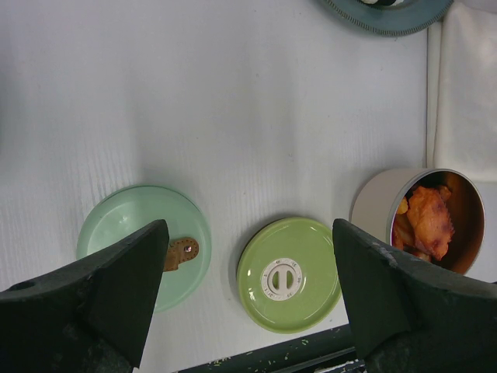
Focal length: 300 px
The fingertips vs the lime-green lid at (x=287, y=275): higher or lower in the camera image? In the camera image, the fingertips appear higher than the lime-green lid at (x=287, y=275).
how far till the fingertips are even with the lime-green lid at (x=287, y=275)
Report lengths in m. Roughly 0.040 m ahead of the tips.
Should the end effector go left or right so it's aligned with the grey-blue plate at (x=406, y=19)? Pretty sure it's right.
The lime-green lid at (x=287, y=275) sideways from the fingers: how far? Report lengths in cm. Probably 3.6 cm right.
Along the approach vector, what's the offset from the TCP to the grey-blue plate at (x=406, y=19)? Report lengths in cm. I'd say 24.4 cm.
